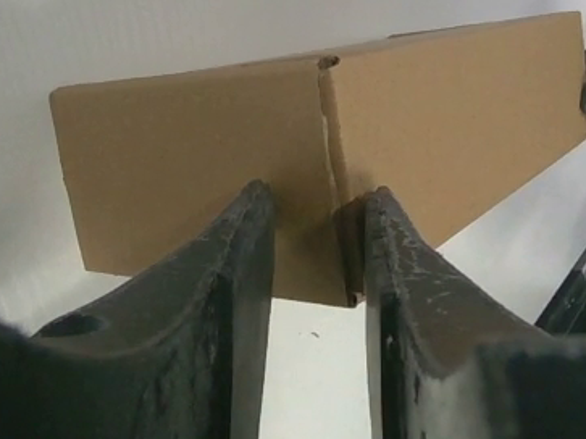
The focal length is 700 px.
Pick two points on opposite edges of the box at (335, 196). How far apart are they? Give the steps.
Physical size ≈ 5.1 cm
Endpoints: (314, 53), (352, 304)
Size in pixels = √((352 − 314)² + (304 − 53)²) = 254 px
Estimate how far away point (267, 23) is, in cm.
25.9
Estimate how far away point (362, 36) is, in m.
0.311
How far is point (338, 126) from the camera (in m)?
0.137
